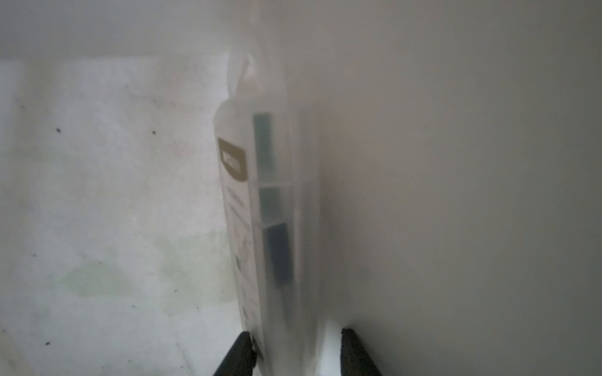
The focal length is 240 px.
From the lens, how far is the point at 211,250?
0.348ft

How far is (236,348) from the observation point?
0.254 ft

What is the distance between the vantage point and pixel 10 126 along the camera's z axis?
78 mm

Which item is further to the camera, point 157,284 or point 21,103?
point 157,284

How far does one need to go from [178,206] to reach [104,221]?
0.090 ft

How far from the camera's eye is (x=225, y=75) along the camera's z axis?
0.09 meters

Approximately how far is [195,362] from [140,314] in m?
0.04

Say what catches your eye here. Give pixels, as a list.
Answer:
- clear compass set pack (269, 198)

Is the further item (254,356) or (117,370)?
(117,370)

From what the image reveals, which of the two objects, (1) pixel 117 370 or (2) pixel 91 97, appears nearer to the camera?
(2) pixel 91 97

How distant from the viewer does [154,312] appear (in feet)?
0.35

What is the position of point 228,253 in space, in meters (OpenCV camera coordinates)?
(-0.033, 0.028, 0.108)

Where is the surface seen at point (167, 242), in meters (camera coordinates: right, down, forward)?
(-0.056, 0.021, 0.100)

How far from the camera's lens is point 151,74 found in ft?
0.28

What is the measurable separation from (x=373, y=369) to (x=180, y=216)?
86mm

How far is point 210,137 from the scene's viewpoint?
3.71 inches

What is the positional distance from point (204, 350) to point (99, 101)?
11.3 centimetres

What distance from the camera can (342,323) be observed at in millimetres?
100
